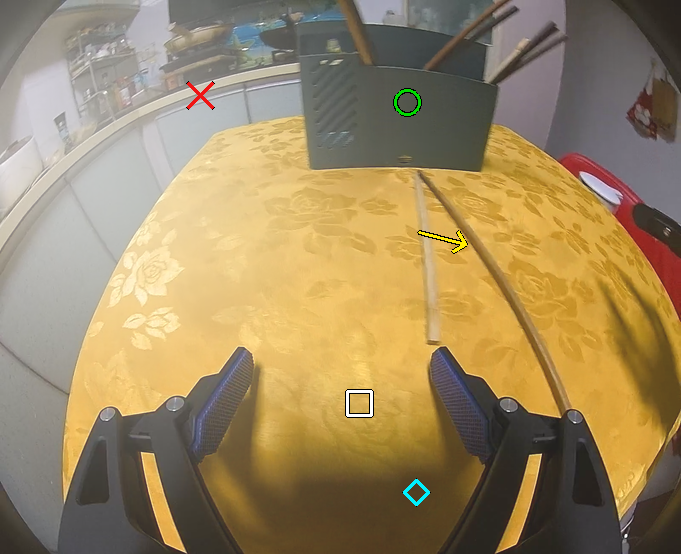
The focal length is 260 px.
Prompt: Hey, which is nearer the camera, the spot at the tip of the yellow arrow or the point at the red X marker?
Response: The spot at the tip of the yellow arrow is nearer.

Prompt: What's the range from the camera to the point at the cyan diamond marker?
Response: The camera is 8.4 centimetres from the point at the cyan diamond marker.

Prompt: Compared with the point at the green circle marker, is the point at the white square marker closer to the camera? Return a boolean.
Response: True

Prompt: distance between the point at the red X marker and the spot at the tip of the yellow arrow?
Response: 97.2 centimetres

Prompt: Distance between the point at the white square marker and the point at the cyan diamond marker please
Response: Around 5.2 centimetres, point to point.

